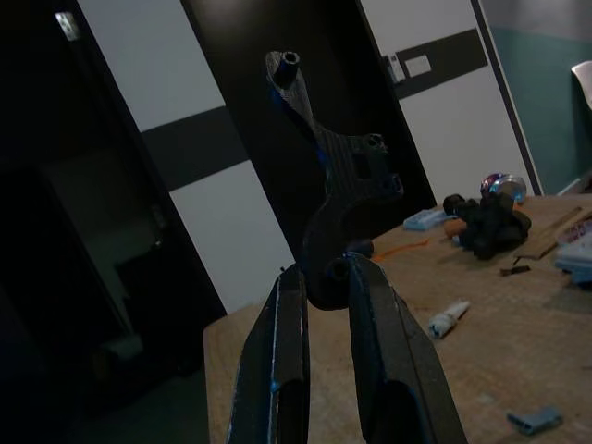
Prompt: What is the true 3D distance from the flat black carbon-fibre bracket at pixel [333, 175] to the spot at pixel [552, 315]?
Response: ~0.393 m

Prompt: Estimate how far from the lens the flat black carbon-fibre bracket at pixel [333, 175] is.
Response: ~0.132 m

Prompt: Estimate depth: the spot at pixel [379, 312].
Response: ~0.079 m

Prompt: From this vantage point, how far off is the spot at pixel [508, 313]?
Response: ~0.433 m

